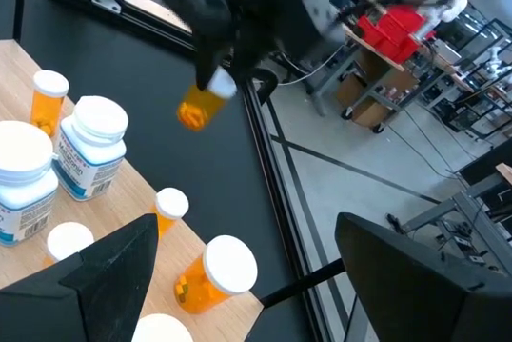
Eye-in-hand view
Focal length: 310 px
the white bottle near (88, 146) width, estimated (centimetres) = 5.4
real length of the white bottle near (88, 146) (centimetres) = 9.1
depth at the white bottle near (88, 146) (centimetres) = 23.2
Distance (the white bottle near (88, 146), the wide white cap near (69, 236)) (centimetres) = 7.5
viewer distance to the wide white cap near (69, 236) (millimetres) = 186
